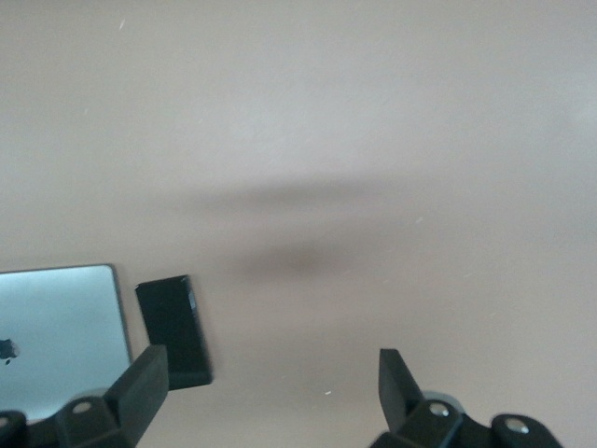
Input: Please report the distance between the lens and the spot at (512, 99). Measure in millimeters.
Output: 453 mm
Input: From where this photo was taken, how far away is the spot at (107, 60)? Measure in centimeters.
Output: 43.2 cm
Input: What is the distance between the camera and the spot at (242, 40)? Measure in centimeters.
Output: 43.3 cm
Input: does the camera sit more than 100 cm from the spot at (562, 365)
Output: no
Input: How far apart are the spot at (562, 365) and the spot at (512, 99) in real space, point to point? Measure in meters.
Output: 0.386 m
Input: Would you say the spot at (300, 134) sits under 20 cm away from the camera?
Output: no
